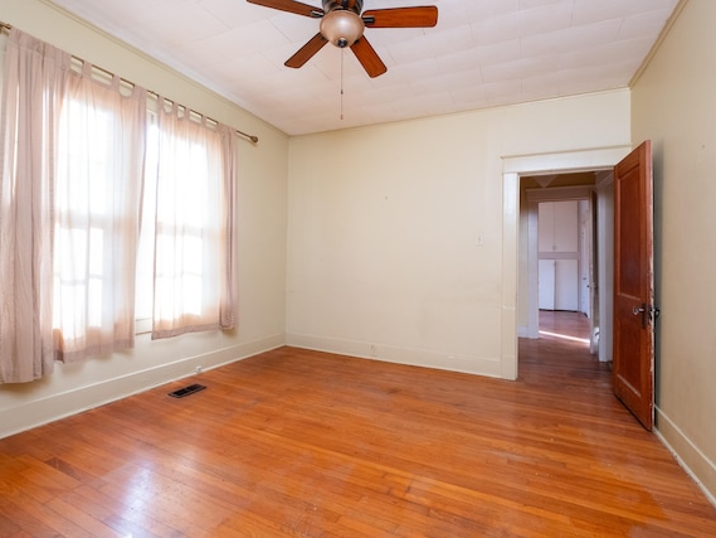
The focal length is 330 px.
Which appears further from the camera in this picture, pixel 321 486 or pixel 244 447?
pixel 244 447

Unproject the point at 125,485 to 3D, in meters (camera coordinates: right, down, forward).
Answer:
(-1.26, 1.17, 1.77)

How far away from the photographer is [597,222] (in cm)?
455

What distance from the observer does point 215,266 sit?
12.2ft

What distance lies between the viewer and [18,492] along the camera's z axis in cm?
169

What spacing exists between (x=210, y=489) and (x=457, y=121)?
4.13 metres

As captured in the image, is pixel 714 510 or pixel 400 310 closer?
pixel 714 510

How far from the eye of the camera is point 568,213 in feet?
28.8

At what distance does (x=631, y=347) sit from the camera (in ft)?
9.08

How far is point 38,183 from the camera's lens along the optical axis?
225 centimetres

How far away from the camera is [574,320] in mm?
7469

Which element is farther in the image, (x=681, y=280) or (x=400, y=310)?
(x=400, y=310)

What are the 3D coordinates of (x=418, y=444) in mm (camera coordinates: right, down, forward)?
(415, 1202, 2272)

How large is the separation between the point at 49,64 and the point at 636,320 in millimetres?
4785

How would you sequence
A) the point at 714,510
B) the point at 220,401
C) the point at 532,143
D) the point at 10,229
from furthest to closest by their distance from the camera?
1. the point at 532,143
2. the point at 220,401
3. the point at 10,229
4. the point at 714,510

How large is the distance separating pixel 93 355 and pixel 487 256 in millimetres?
3899

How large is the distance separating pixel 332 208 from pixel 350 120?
1165 millimetres

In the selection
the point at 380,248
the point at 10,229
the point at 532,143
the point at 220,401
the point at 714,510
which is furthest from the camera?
the point at 380,248

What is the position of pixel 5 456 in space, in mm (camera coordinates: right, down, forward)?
(-2141, 1139, 1984)

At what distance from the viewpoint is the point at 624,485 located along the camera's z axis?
185 cm

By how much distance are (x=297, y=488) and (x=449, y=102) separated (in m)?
3.84

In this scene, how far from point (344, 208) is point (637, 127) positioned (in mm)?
3200

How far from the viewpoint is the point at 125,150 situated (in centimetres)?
277
